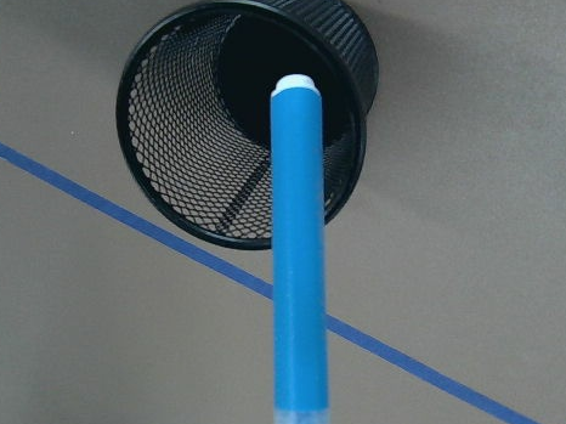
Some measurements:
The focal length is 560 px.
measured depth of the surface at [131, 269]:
36.5 cm
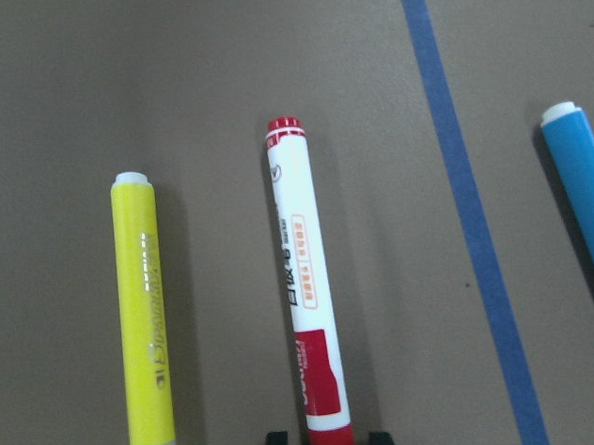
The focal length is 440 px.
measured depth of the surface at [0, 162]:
17.9 cm
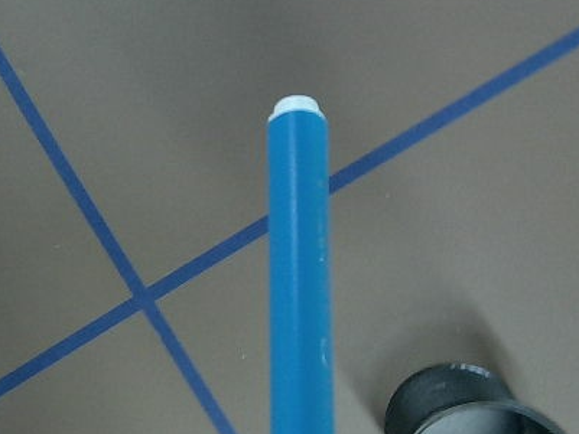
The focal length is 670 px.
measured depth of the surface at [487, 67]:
41.5 cm
